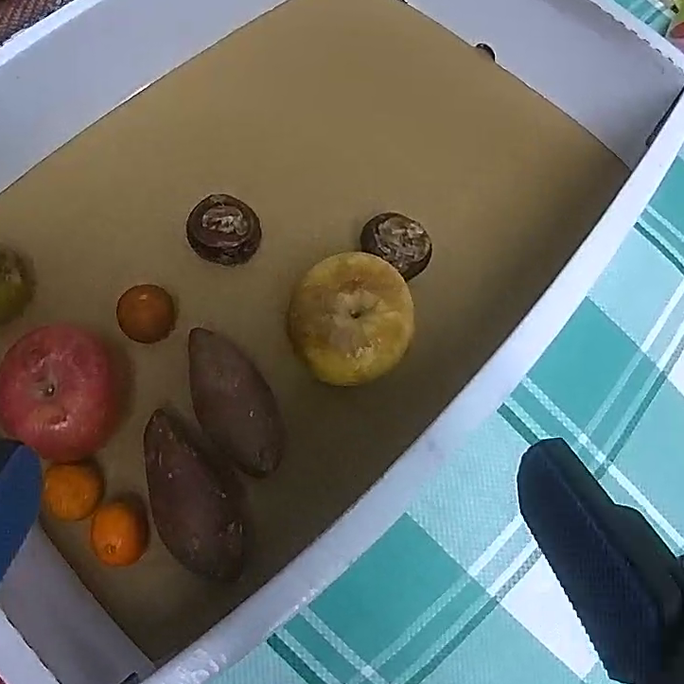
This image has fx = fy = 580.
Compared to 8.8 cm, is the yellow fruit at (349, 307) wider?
No
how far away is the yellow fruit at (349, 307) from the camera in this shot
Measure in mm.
Roughly 272 mm
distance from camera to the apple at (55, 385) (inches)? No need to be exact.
Roughly 10 in
